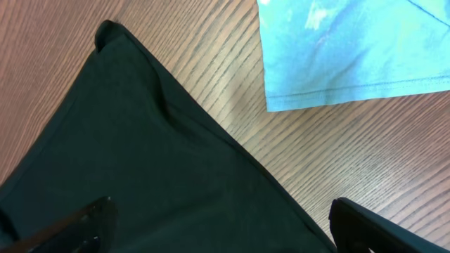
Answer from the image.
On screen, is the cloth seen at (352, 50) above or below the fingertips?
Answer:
Above
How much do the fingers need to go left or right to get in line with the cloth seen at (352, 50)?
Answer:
12.7 centimetres right
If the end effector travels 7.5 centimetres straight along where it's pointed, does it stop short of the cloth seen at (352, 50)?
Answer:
Yep
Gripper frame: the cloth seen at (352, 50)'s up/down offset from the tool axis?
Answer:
4.6 centimetres up
